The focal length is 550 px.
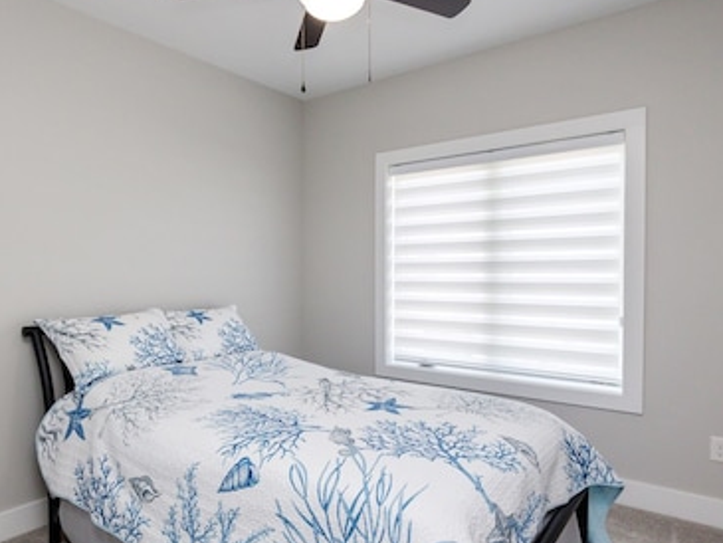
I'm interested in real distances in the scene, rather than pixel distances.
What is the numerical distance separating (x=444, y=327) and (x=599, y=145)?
1.29 metres

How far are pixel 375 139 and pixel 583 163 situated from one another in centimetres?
130

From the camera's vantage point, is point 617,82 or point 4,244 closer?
point 4,244

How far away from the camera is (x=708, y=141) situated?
2909mm

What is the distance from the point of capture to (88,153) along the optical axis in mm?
2735

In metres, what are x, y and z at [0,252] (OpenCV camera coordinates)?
(-1.64, -0.09, 2.32)

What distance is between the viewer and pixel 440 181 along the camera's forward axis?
3637mm

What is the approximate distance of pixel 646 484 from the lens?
9.75 ft

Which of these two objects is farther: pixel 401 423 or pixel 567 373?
pixel 567 373

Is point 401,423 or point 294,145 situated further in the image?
point 294,145

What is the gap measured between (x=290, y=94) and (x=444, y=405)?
9.16 ft

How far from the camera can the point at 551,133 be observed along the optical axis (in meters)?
3.24

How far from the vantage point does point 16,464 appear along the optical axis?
2.32m

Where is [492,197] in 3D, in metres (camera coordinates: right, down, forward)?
(0.73, -0.41, 3.43)

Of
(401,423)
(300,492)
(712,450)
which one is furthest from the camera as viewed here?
(712,450)

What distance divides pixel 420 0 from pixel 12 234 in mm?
1989

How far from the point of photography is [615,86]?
3124 mm

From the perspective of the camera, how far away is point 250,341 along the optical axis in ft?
9.78

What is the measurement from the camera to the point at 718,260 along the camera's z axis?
9.39ft

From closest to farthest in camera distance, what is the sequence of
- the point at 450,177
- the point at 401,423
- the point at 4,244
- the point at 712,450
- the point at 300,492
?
the point at 300,492, the point at 401,423, the point at 4,244, the point at 712,450, the point at 450,177

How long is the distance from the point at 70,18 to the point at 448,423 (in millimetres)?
2611

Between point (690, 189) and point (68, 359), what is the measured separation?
300 centimetres

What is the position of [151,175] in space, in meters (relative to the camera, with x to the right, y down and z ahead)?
(-1.20, -0.54, 3.06)
